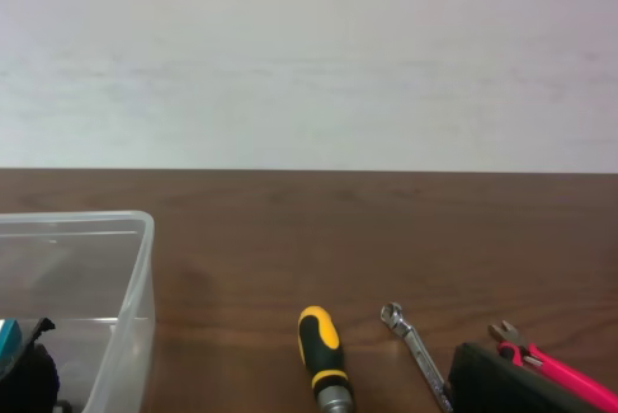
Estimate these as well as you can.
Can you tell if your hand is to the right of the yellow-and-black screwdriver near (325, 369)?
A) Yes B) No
B)
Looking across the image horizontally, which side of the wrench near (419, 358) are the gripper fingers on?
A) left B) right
A)
